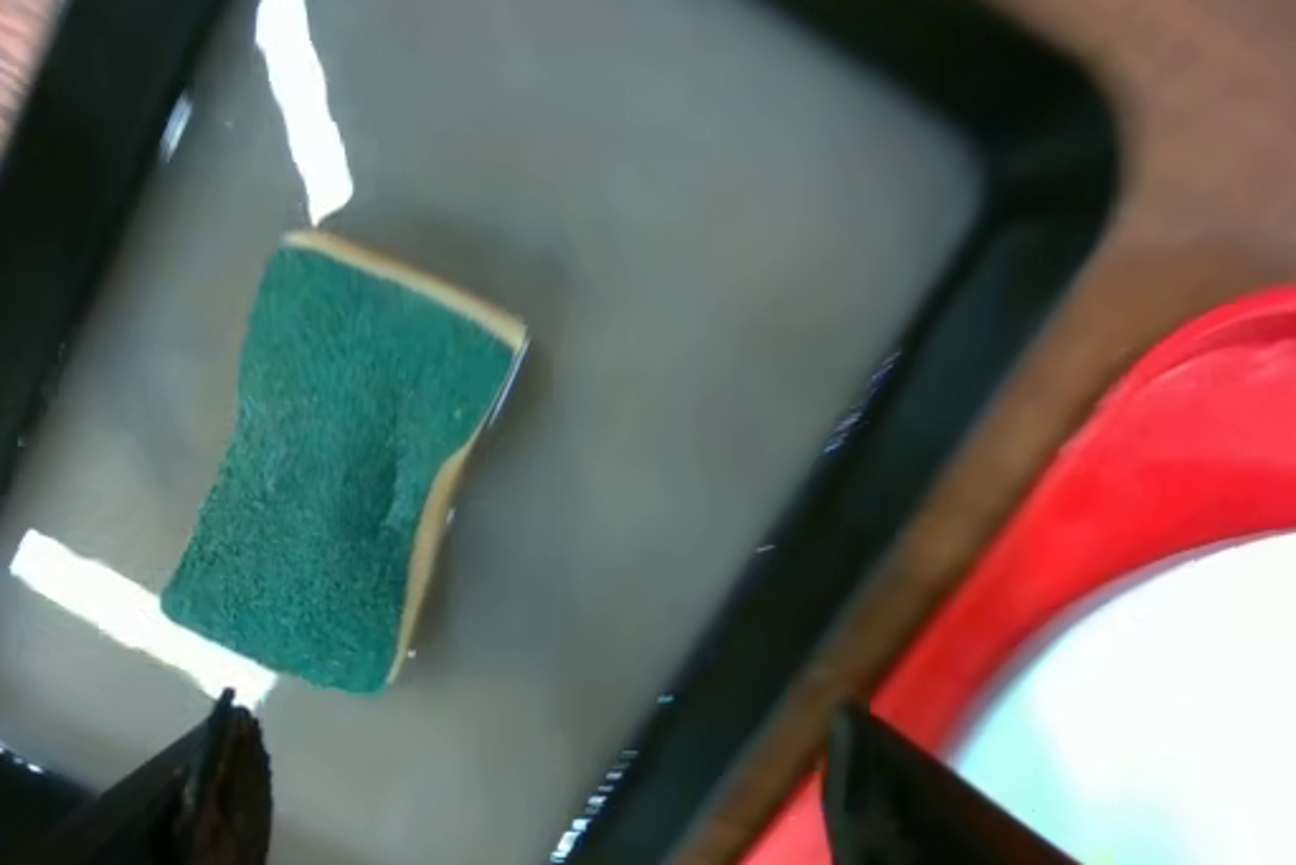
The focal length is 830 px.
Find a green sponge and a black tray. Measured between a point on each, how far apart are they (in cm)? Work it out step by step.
Green sponge: at (343, 457), depth ≈ 17.3 cm
Black tray: at (1003, 153), depth ≈ 17.7 cm
Difference across the image ≈ 15.6 cm
Depth difference = 17.7 - 17.3 = 0.4 cm
Straight-line distance = sqrt(difference across the image^2 + depth difference^2) = sqrt(15.6^2 + 0.4^2) = 15.6 cm
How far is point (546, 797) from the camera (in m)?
0.22
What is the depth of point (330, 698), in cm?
21.6
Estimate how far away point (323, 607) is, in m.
0.18
